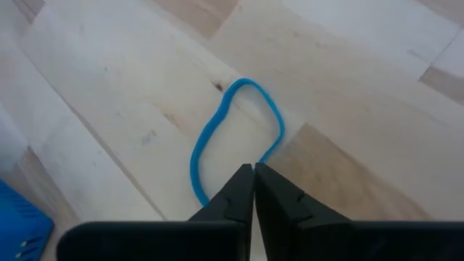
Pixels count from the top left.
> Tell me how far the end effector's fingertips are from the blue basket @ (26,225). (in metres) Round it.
0.14 m.
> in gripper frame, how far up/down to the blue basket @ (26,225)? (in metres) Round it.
Down 0.04 m.
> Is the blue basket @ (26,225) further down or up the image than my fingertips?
Down.
